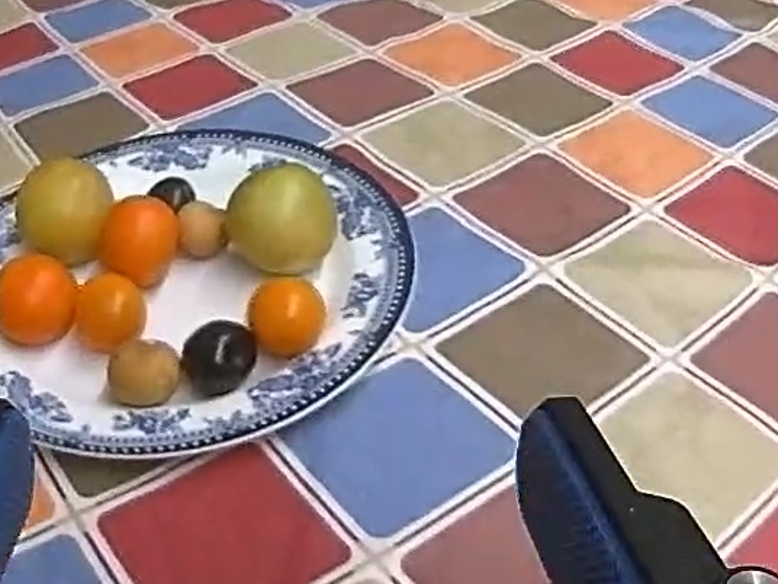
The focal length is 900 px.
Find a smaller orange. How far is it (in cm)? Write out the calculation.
Pixel: (31, 299)
Edges: (34, 253), (34, 345)
Size in the image = 345 - 253 = 92 px
True size: about 3.9 cm
Depth = focal length * true size / size in the image = 900 * 3.9 / 92 = 38.2 cm
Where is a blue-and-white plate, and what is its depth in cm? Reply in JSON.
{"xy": [55, 385], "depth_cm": 35.1}
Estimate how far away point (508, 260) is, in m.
0.401
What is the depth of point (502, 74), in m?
0.545
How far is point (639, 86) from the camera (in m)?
0.522
